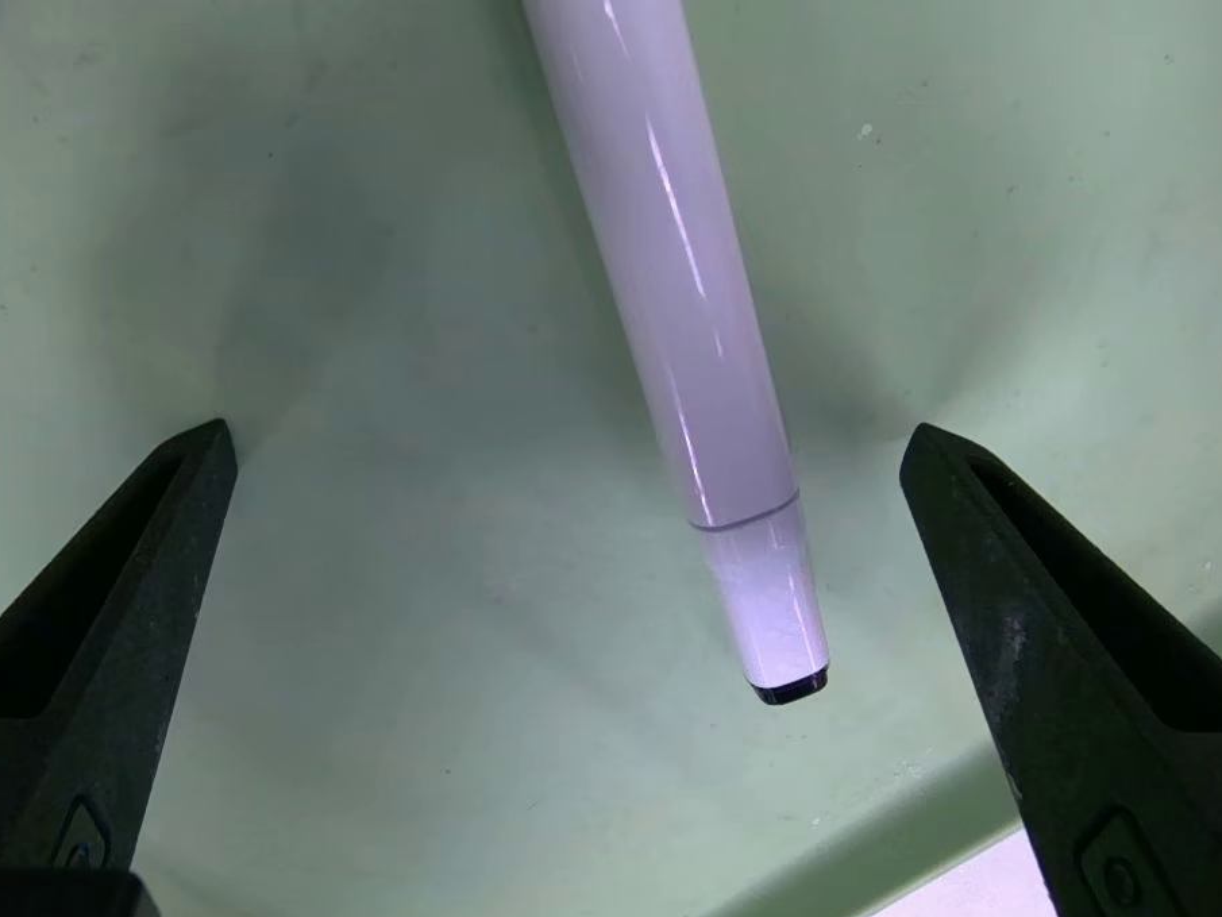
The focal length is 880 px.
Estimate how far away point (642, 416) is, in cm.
12.1
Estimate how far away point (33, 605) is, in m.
0.082
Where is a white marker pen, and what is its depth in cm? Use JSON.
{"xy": [612, 42], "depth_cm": 8.6}
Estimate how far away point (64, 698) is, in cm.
7.4
